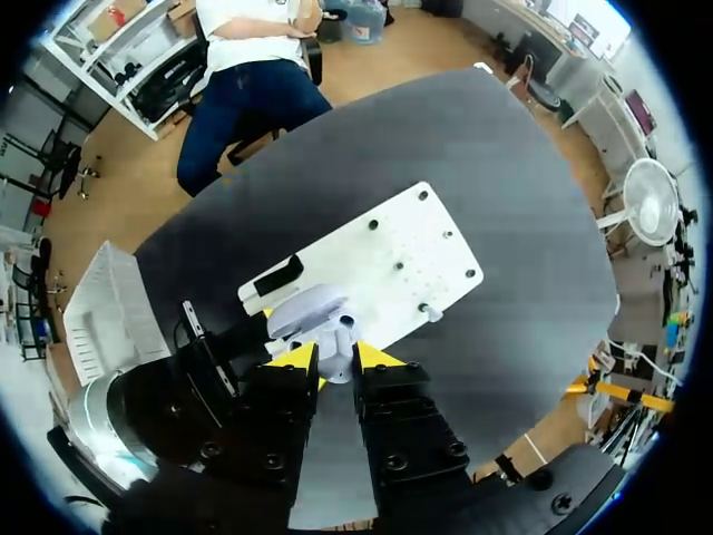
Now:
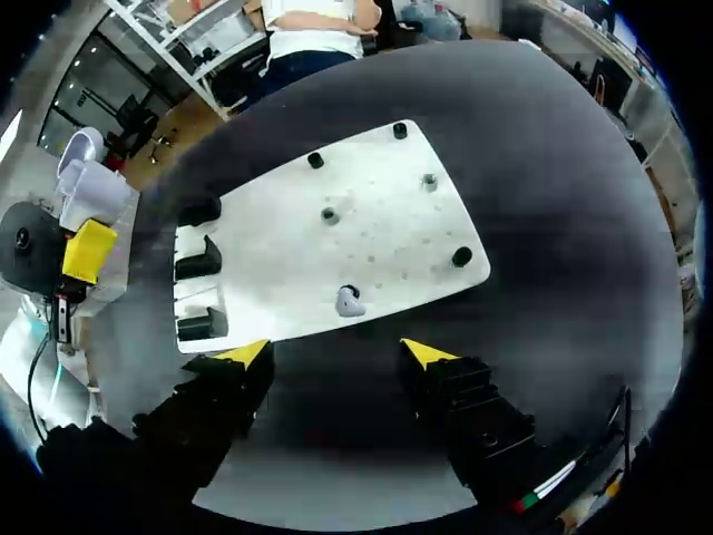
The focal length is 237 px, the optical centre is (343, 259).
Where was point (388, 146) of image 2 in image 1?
[417, 207]
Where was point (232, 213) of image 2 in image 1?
[311, 272]
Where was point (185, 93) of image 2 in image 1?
[101, 114]
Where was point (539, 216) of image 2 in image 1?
[502, 237]
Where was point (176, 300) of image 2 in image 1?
[275, 353]
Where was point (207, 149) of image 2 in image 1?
[228, 205]
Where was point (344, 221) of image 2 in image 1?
[406, 265]
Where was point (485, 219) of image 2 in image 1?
[476, 247]
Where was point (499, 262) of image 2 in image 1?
[486, 269]
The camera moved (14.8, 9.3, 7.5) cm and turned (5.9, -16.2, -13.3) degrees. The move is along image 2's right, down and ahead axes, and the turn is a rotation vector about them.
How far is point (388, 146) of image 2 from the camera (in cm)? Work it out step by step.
Same point in image 1: (417, 207)
Lens distortion: too large to triangulate
Depth ≈ 18.8 cm
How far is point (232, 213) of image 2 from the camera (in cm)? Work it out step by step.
Same point in image 1: (311, 272)
Lens distortion: too large to triangulate
Depth ≈ 21.7 cm
